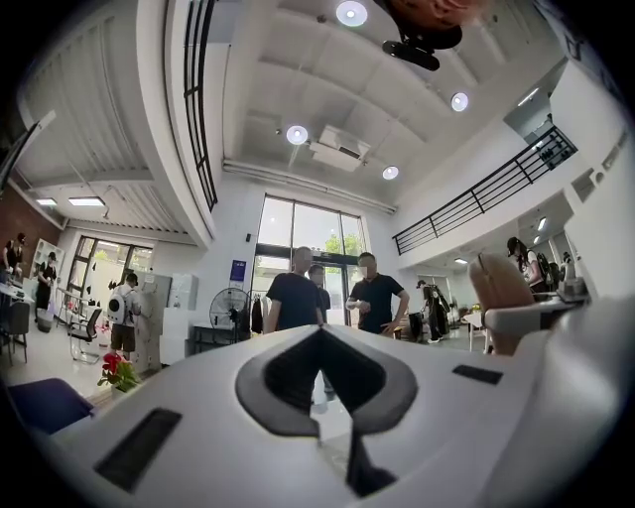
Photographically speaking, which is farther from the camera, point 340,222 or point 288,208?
point 340,222

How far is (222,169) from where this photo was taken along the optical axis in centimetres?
332.8

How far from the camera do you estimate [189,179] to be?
148.6 cm

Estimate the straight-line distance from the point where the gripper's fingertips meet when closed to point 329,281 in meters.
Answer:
4.118

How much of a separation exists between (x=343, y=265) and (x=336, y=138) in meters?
3.552

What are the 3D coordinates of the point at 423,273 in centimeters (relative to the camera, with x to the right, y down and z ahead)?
(437.5, 84.4, 552.2)

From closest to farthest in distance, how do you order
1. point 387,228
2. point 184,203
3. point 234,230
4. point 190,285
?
1. point 184,203
2. point 190,285
3. point 234,230
4. point 387,228

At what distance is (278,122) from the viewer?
3.217 m

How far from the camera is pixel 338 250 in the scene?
15.086ft

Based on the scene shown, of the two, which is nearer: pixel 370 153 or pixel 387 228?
pixel 370 153

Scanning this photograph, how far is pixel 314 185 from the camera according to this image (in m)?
4.335

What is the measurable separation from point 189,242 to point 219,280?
106.8 cm

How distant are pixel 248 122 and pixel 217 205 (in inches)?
95.73

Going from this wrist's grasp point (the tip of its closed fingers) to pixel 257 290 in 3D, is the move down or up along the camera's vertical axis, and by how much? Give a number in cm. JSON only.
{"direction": "down", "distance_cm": 77.3}

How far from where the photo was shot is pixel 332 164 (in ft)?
13.261

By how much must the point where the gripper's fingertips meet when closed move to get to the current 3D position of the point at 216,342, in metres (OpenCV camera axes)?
(-1.850, 1.569, 2.053)

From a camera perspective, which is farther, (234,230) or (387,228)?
(387,228)

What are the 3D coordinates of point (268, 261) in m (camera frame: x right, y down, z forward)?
(-1.222, 0.198, 3.524)

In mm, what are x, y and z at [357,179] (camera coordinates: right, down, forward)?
(1454, -2782, 5177)

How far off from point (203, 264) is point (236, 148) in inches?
127.94

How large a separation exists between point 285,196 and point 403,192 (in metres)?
4.512

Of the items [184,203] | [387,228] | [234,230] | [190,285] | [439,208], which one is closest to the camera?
[184,203]

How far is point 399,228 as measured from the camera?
5.296 m

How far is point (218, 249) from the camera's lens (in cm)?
289.5

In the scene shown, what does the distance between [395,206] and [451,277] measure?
4.463 meters

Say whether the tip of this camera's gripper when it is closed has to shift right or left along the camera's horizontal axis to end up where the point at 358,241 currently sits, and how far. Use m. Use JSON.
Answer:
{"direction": "right", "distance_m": 1.385}

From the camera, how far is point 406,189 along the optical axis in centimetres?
510.3
